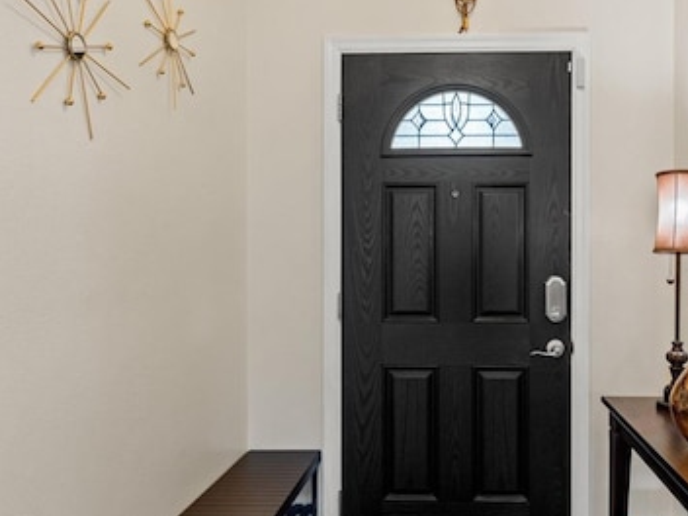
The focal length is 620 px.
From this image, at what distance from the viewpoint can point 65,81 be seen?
1.55 metres

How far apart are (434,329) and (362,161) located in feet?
2.46

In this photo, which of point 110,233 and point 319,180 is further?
point 319,180

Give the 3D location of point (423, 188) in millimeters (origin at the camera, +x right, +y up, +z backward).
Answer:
(332, 284, -2510)

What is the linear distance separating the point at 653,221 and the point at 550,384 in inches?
30.9

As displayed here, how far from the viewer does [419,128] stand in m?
2.52

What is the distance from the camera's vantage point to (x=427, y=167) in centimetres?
250

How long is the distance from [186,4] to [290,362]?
1.39m

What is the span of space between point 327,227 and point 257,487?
1014 millimetres

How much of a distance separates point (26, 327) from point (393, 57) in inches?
67.2

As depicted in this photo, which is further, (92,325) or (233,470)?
(233,470)

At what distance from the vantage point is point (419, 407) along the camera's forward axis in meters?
2.52

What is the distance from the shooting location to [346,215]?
2577 mm

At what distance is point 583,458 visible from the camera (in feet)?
7.76

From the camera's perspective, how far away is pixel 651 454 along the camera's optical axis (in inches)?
58.5

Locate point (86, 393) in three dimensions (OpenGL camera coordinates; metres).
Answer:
(-0.60, -0.33, -1.62)

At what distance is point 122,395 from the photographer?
1764 mm

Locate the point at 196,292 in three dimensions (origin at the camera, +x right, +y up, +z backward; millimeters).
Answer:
(-481, -116, -2213)

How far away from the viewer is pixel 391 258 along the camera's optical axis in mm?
2546

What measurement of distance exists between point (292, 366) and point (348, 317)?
32 centimetres

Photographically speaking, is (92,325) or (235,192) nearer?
(92,325)
